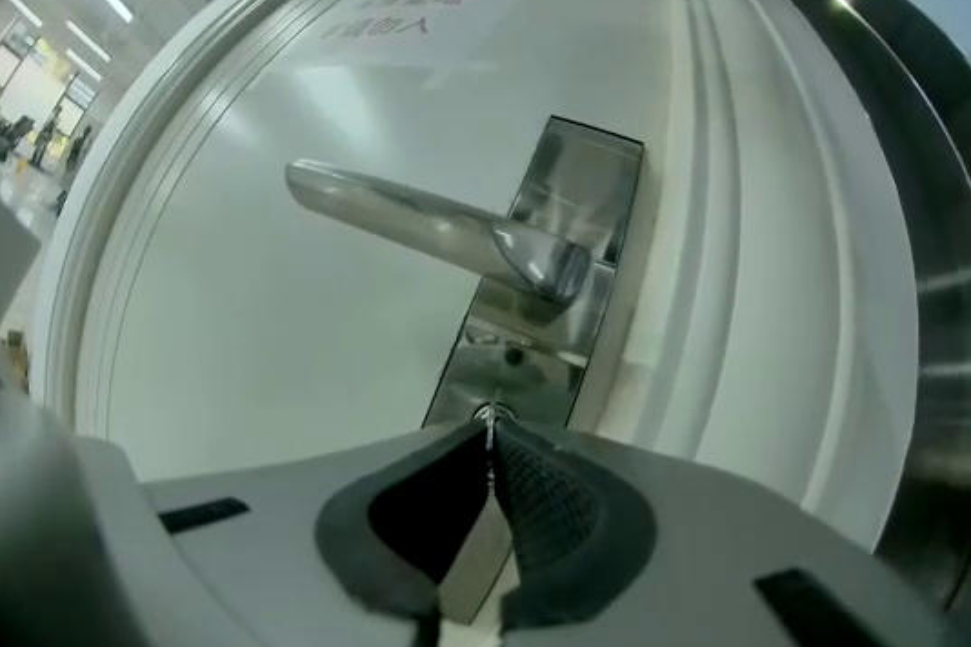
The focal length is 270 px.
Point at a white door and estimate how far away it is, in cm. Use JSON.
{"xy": [277, 357], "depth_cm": 14.9}
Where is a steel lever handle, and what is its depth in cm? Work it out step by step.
Pixel: (422, 218)
Edges: (425, 252), (445, 198)
Span in the image = √((445 − 425)² + (252 − 198)²) = 58 px
Actual span ≈ 2.1 cm
Distance from the camera = focal length × actual span / span in the image = 270 × 2.1 / 58 = 9.8 cm
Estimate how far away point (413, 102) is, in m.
0.197
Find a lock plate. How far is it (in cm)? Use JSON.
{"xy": [582, 182], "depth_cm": 15.7}
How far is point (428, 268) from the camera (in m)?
0.155
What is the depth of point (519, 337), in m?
0.132
